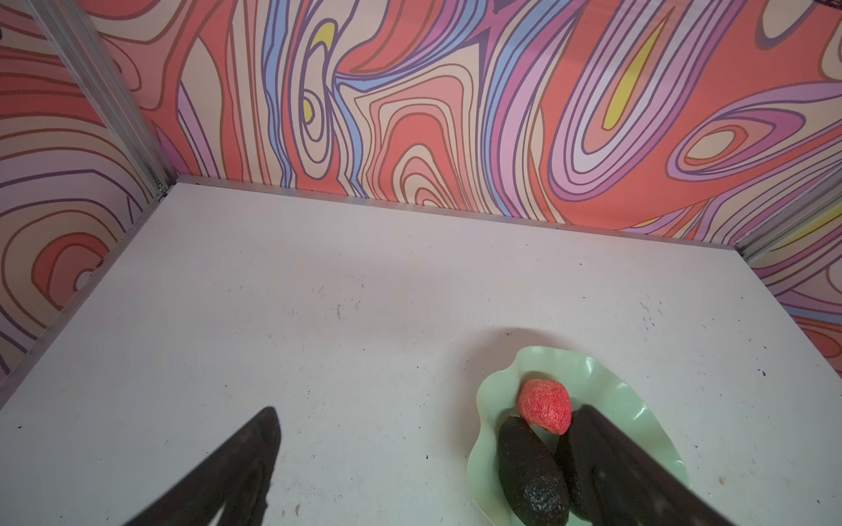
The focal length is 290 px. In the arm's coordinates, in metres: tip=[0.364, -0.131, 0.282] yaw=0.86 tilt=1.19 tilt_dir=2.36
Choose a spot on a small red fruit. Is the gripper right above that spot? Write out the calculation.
Small red fruit: at (545, 408)
Spot straight below the gripper: (373, 502)
Offset right in the image ≈ 0.168 m
Offset up in the image ≈ 0.069 m
Image right, in the arm's axes = (cos(yaw), sin(yaw)) = (cos(0.86), sin(0.86)) = (0.652, 0.758)
Image up, in the arm's axes = (-sin(yaw), cos(yaw)) = (-0.758, 0.652)
Move = offset right × image right + offset up × image up = 0.168 × (0.652, 0.758) + 0.069 × (-0.758, 0.652) = (0.057, 0.172) m
New position = tip + move = (0.364, -0.131) + (0.057, 0.172) = (0.421, 0.041) m
Length of the move = √(0.057² + 0.172²) = 0.181 m
Lined up (within 0.02 m)? 0.181 ≥ 0.02, so no
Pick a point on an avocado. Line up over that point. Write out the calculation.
Avocado: at (530, 472)
Spot straight below the gripper: (373, 502)
Offset right in the image ≈ 0.142 m
Offset up in the image ≈ 0.018 m
Image right, in the arm's axes = (cos(yaw), sin(yaw)) = (cos(0.86), sin(0.86)) = (0.652, 0.758)
Image up, in the arm's axes = (-sin(yaw), cos(yaw)) = (-0.758, 0.652)
Move = offset right × image right + offset up × image up = 0.142 × (0.652, 0.758) + 0.018 × (-0.758, 0.652) = (0.079, 0.119) m
New position = tip + move = (0.364, -0.131) + (0.079, 0.119) = (0.443, -0.012) m
Length of the move = √(0.079² + 0.119²) = 0.143 m
Lined up to begin with (within 0.02 m)? 0.143 ≥ 0.02, so no
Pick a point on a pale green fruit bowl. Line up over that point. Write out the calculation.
Pale green fruit bowl: at (592, 384)
Spot straight below the gripper: (373, 502)
Offset right in the image ≈ 0.247 m
Offset up in the image ≈ 0.103 m
Image right, in the arm's axes = (cos(yaw), sin(yaw)) = (cos(0.86), sin(0.86)) = (0.652, 0.758)
Image up, in the arm's axes = (-sin(yaw), cos(yaw)) = (-0.758, 0.652)
Move = offset right × image right + offset up × image up = 0.247 × (0.652, 0.758) + 0.103 × (-0.758, 0.652) = (0.083, 0.254) m
New position = tip + move = (0.364, -0.131) + (0.083, 0.254) = (0.447, 0.123) m
Length of the move = √(0.083² + 0.254²) = 0.267 m
Lined up to begin with (within 0.02 m)? 0.267 ≥ 0.02, so no
